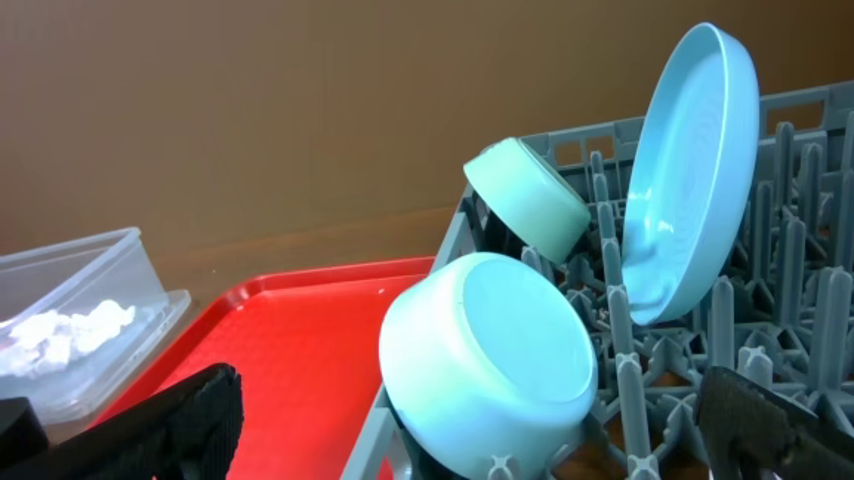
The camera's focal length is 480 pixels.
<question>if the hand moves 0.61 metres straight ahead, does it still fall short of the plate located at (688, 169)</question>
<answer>no</answer>
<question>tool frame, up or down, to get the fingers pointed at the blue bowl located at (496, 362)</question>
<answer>down</answer>
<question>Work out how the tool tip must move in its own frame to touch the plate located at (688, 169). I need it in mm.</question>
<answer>right: 152; down: 40; forward: 245</answer>
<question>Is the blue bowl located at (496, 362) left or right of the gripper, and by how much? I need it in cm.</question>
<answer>right: 1.2</answer>
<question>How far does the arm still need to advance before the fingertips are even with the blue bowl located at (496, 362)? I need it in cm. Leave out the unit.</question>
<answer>9.2</answer>
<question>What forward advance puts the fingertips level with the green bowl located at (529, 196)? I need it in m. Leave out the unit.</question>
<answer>0.261</answer>
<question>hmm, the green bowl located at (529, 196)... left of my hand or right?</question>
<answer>right</answer>
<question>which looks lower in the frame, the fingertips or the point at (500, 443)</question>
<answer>the point at (500, 443)</answer>
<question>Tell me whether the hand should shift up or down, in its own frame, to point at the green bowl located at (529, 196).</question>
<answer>down</answer>
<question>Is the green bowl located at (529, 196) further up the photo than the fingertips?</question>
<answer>yes</answer>
